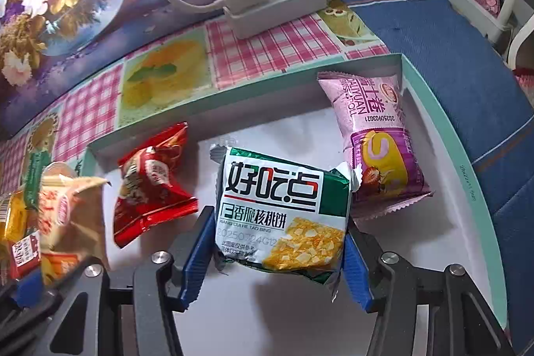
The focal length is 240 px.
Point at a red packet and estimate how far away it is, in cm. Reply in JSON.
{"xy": [150, 185], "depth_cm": 13.2}
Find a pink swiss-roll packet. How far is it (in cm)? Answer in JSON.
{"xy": [378, 141], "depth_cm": 12.9}
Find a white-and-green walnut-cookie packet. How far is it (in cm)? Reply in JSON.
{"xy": [284, 216], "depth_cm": 9.9}
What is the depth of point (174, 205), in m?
0.134
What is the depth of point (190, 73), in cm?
23.1
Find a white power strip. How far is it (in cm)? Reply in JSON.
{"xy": [272, 4], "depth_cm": 22.1}
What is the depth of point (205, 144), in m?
0.190
